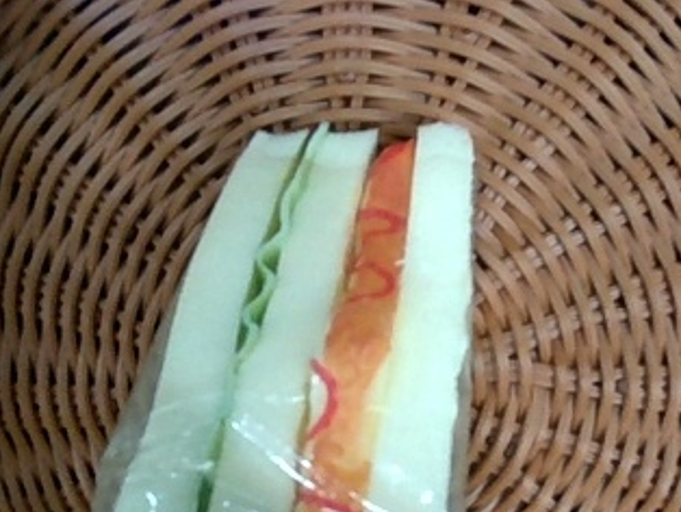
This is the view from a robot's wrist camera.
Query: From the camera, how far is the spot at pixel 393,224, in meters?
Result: Maybe 0.155 meters.
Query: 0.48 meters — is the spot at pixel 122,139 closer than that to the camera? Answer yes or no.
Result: Yes
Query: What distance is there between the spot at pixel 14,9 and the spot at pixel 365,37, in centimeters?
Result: Approximately 7.7 centimeters.
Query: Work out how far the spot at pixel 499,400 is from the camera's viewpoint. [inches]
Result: It's roughly 7.4 inches from the lens.
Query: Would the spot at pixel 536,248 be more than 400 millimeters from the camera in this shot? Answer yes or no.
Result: No
